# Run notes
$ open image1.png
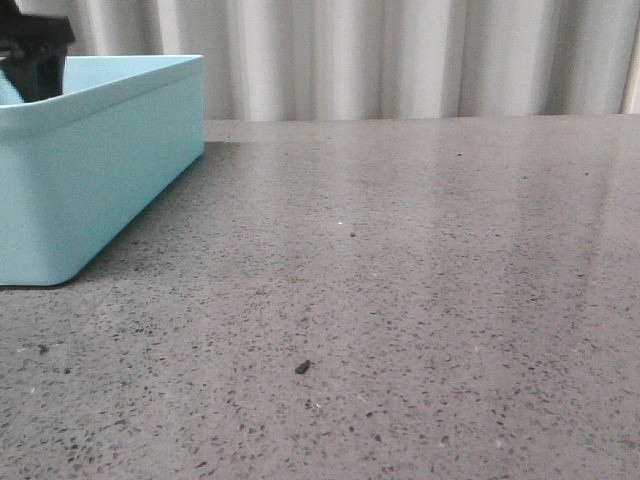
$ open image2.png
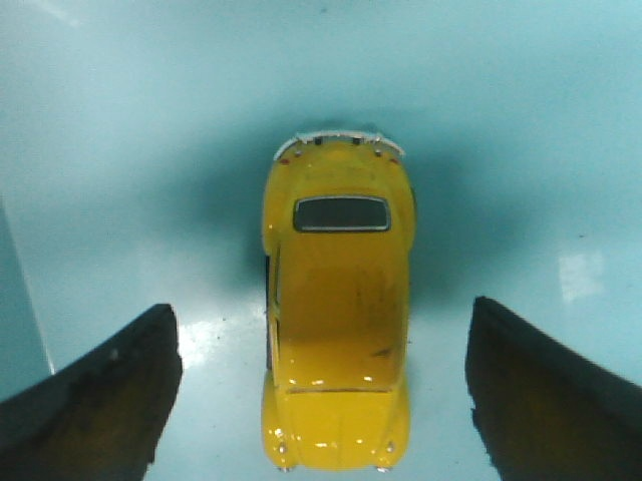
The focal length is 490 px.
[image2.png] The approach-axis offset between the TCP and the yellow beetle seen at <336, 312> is 1 centimeter.
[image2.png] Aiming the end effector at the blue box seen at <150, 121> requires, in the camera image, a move up.
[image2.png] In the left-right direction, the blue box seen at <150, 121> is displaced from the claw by 5 centimeters left.
